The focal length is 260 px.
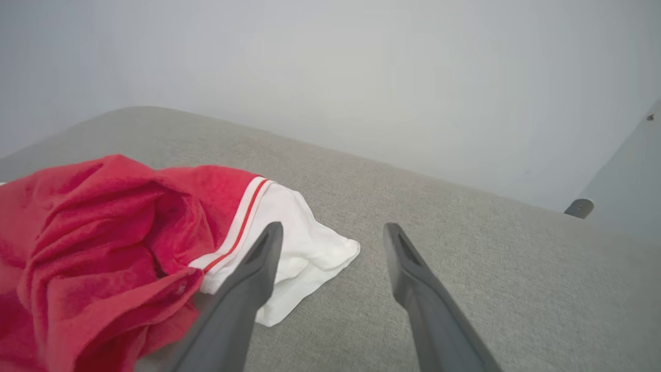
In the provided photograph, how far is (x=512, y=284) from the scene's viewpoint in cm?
22.6

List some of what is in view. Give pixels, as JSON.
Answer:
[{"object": "garment", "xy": [103, 232]}]

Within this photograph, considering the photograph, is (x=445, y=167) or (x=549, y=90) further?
(x=445, y=167)

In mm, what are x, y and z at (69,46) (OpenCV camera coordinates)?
(-803, -429, 747)

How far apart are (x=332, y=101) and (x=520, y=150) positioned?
14.34 inches

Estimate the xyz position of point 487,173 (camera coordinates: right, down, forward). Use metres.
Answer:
(0.308, -0.023, 0.498)

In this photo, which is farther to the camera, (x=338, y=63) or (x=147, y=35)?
(x=147, y=35)

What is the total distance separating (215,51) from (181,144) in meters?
0.30

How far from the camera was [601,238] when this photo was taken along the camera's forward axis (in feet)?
0.93

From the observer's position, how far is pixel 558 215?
314 mm

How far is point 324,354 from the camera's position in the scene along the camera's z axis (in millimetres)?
181

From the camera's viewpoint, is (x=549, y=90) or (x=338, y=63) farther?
(x=338, y=63)

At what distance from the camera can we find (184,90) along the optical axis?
69.6cm

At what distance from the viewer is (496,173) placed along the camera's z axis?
0.49 meters

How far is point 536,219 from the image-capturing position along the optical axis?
0.30m

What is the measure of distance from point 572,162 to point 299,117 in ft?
1.73

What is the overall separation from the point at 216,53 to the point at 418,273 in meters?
0.67

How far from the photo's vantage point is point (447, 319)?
2.59 inches
